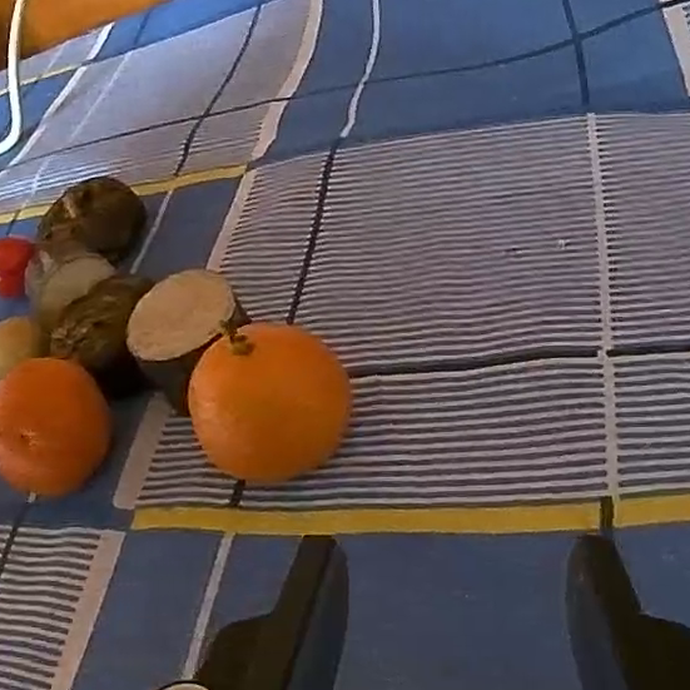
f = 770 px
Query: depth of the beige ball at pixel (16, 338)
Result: about 23.0 cm
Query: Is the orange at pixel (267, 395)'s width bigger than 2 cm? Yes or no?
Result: yes
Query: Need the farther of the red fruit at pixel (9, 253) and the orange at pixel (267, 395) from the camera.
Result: the red fruit
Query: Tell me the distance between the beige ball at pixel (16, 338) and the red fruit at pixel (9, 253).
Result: about 6.1 cm
